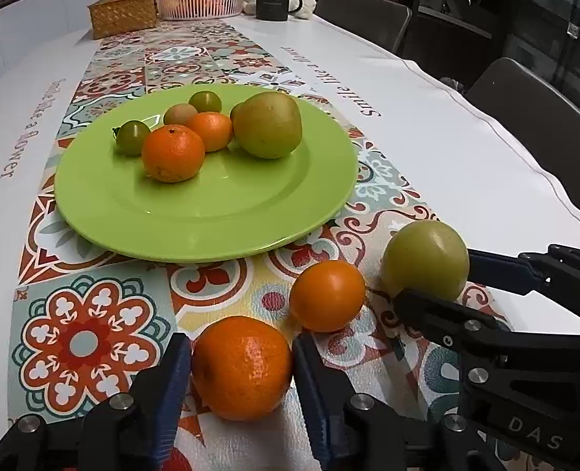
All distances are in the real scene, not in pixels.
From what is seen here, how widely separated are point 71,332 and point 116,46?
0.606 metres

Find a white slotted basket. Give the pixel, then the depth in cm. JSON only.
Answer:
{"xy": [201, 2], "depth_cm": 62.0}

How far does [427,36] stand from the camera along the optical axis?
1633 millimetres

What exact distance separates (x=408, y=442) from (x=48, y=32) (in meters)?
2.014

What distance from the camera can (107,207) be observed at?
170 mm

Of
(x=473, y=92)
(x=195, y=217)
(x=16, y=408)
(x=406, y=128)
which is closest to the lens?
(x=16, y=408)

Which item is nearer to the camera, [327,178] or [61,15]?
[327,178]

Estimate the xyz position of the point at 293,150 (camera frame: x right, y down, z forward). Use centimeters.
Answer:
(0.3, -6.0, 22.3)

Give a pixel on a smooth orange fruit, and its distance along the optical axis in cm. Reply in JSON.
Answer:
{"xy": [327, 295], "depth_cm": 13.5}

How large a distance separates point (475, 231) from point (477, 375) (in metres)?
0.172

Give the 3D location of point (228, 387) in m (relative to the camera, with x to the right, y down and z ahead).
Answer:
(-0.019, 0.048, 0.093)

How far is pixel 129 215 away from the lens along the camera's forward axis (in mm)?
168

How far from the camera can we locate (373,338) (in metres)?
0.152

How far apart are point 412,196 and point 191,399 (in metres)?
0.204

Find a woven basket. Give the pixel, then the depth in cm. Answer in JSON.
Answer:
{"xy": [123, 14], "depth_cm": 54.3}

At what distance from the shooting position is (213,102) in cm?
24.9

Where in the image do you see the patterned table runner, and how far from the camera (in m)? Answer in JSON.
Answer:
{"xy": [87, 339], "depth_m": 0.129}

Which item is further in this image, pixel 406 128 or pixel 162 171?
pixel 406 128

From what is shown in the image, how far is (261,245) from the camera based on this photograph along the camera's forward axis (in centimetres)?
15.6

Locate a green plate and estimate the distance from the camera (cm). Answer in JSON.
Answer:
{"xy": [203, 214], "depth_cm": 18.5}

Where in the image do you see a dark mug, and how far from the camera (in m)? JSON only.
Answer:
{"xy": [273, 2], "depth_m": 0.644}

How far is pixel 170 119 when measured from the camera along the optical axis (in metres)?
0.227

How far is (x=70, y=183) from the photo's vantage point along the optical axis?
0.174 metres
